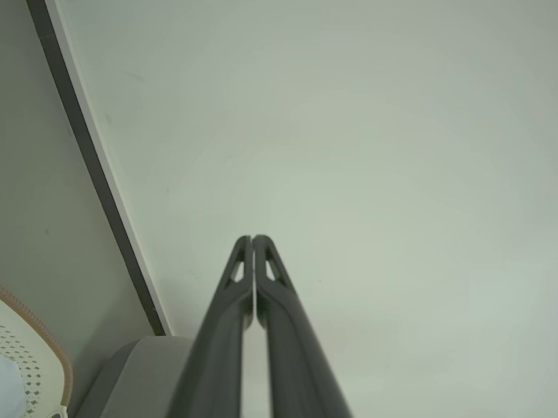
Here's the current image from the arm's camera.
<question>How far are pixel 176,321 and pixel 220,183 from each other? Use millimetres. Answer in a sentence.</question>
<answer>The real-world distance between pixel 176,321 and pixel 220,183 is approximately 560 mm.</answer>
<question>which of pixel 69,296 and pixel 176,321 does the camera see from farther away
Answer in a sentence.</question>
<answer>In terms of distance to the camera, between pixel 69,296 and pixel 176,321 the larger belongs to pixel 176,321.</answer>
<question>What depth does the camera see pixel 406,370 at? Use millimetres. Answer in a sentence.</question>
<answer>The scene depth at pixel 406,370 is 1046 mm.</answer>
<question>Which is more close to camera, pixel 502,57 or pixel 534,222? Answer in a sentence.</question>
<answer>Between pixel 502,57 and pixel 534,222, the lens is nearest to pixel 502,57.</answer>
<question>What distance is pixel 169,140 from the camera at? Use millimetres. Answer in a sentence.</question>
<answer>By my estimate, pixel 169,140 is 676 mm from the camera.</answer>
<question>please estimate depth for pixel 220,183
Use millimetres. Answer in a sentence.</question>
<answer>Pixel 220,183 lies at roughly 728 mm from the camera.</answer>
